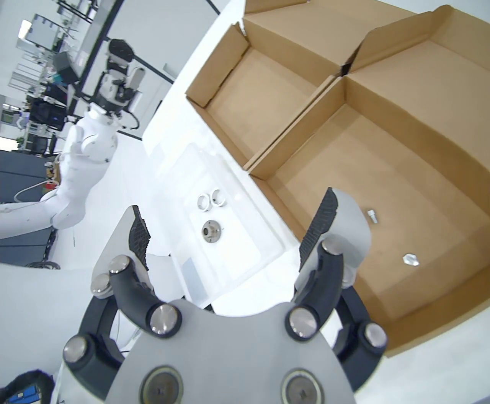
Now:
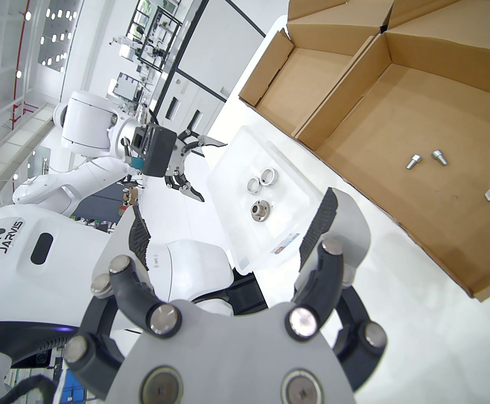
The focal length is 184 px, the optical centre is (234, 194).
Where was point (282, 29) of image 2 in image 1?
[237, 23]
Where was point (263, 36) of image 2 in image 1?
[216, 12]
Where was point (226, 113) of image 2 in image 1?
[170, 103]
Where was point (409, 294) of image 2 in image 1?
[335, 327]
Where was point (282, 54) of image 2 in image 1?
[236, 52]
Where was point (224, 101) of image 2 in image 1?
[169, 81]
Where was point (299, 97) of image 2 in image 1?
[252, 112]
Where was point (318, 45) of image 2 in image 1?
[275, 55]
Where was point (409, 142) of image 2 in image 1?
[349, 194]
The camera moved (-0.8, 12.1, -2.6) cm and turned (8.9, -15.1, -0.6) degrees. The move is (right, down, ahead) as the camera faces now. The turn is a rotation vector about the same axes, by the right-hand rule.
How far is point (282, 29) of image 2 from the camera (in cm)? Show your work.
Match in image 1: (237, 23)
Lens distortion: too large to triangulate
Depth ≈ 49.1 cm
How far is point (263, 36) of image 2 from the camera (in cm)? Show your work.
Match in image 1: (216, 12)
Lens distortion: too large to triangulate
Depth ≈ 88.1 cm
